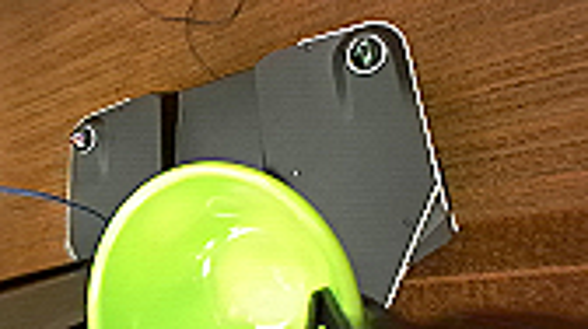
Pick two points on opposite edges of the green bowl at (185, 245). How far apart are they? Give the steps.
Actual size ≈ 10.5 cm
Opposite edges: (99, 245), (341, 245)
Apparent size = 341 − 99 = 242 px
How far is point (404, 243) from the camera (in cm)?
38.0
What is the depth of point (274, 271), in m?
0.155
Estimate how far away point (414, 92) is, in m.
0.415
